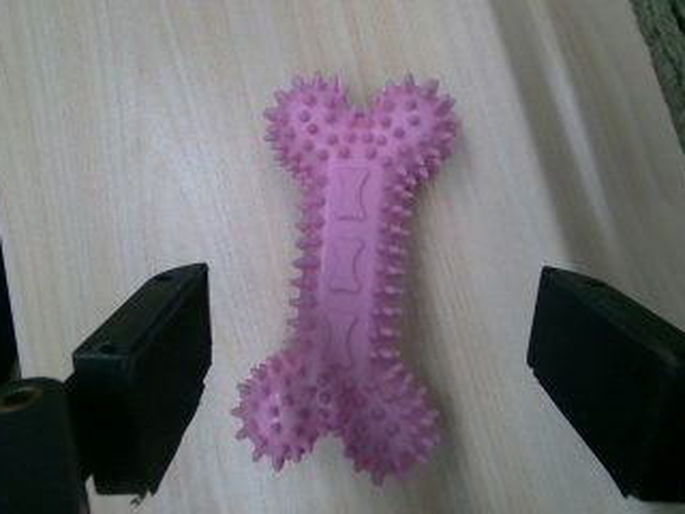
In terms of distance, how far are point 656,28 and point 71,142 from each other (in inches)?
8.18

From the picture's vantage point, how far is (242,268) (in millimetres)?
163

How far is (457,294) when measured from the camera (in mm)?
156

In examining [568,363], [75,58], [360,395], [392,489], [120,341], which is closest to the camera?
[120,341]

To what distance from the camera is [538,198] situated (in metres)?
0.157

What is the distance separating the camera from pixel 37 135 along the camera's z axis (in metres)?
0.175

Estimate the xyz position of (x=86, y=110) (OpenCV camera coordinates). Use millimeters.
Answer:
(-99, -56, 174)

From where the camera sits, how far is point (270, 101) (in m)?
0.168

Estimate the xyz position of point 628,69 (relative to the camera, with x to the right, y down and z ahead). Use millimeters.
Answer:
(95, -63, 158)

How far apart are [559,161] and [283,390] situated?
4.56 inches

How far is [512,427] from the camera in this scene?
0.492 feet

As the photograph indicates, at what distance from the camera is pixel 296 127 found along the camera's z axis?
5.55 inches

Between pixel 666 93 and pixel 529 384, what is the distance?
105 millimetres

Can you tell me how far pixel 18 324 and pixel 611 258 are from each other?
21.0cm

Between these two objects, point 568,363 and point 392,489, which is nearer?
point 568,363

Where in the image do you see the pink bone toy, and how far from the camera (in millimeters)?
(349,279), 132 millimeters

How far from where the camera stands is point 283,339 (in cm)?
15.9

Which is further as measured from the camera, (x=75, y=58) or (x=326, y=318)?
(x=75, y=58)
